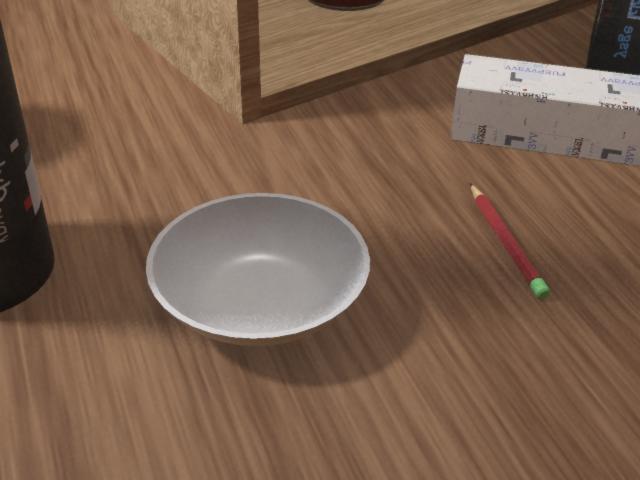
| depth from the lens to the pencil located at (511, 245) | 471 millimeters |
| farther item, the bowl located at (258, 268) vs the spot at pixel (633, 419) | the bowl located at (258, 268) |
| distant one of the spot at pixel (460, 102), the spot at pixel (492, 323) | the spot at pixel (460, 102) |
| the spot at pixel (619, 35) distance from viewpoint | 580 millimeters |
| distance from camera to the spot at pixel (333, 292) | 436 millimeters |
